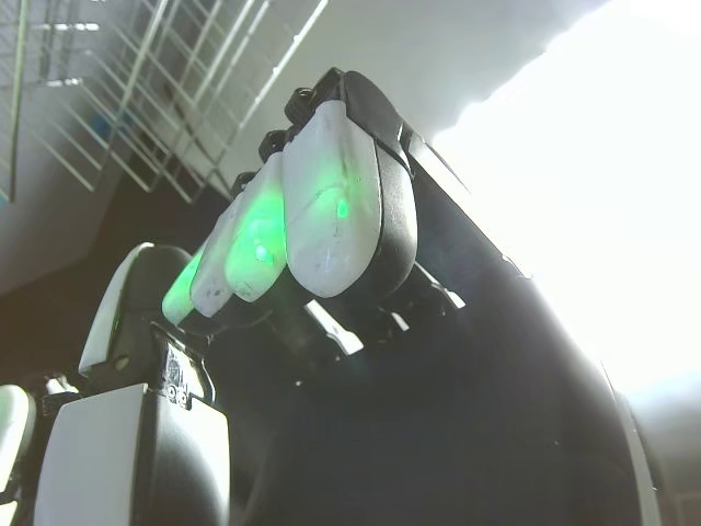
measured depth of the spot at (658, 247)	36.9 cm.
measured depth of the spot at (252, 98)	37.8 cm.
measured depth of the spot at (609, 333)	45.3 cm.
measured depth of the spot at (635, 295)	40.9 cm.
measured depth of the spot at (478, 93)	33.0 cm.
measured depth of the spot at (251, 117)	39.2 cm.
